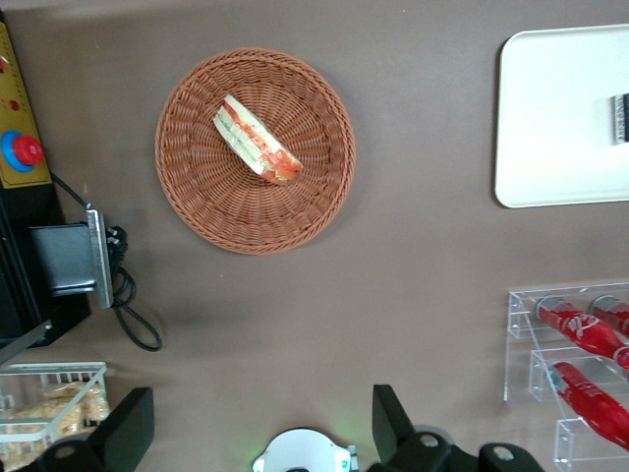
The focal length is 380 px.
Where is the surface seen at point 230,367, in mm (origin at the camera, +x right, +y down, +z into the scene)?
(-158, 230, 693)

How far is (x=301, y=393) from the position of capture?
0.705 metres

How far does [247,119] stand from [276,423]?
0.547 m

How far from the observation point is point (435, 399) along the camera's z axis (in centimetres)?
70.6

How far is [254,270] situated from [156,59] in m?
0.365

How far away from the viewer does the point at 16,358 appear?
2.258ft

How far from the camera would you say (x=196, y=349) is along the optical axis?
26.97 inches

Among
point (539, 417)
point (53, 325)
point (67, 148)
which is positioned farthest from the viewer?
point (539, 417)

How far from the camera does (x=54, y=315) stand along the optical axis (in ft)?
1.875

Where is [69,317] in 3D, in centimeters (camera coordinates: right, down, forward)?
(-39.9, 12.2, 60.9)

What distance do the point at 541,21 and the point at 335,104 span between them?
1.114 ft

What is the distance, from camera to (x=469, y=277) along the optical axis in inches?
25.86

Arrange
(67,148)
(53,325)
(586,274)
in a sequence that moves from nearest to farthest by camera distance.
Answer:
(53,325) < (67,148) < (586,274)

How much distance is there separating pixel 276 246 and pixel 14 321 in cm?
36.4

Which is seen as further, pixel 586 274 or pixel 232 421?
pixel 232 421

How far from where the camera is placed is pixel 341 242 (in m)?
0.644

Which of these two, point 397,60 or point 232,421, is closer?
point 397,60

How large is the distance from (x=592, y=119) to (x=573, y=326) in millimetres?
332

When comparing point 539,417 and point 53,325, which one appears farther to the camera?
point 539,417

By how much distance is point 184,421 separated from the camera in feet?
2.353

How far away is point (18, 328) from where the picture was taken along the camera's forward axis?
1.666ft

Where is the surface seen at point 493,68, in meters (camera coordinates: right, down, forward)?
(0.273, -0.267, 0.585)

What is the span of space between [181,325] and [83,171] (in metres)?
0.304
